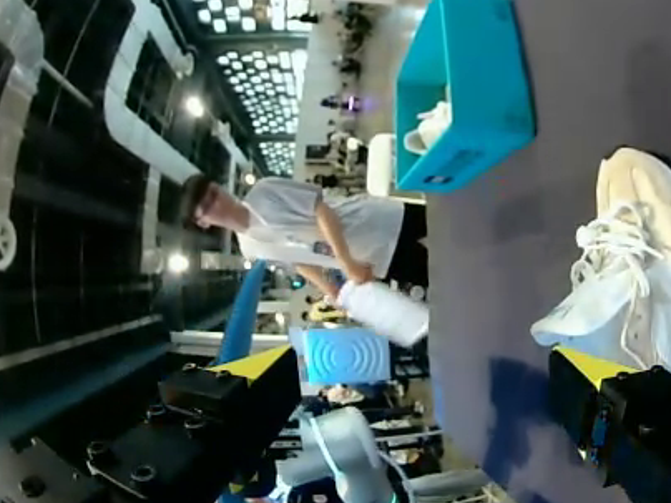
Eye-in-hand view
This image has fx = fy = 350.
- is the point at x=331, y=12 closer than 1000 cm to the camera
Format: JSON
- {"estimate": true}
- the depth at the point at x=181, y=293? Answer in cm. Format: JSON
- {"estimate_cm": 704.6}
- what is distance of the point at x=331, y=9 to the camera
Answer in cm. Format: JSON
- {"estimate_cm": 566.1}
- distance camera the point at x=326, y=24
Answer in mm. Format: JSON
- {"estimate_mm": 6040}
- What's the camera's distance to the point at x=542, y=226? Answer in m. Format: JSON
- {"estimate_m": 0.432}
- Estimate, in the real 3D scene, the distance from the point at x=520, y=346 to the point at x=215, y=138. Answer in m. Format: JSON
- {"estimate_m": 8.233}
